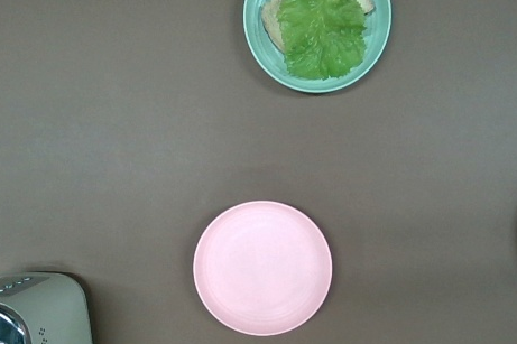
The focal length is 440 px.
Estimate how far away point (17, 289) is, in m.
0.54
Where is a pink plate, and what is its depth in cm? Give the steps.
Position in the image: (264, 268)
Opposite edges: (193, 268), (332, 268)
Size in pixels = 332 − 193 = 139 px
Physical size ≈ 20.1 cm
Distance from the camera = focal length × physical size ÷ size in pixels = 440 × 20.1 ÷ 139 = 63.6 cm
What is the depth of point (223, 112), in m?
0.62
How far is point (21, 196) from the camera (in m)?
0.63
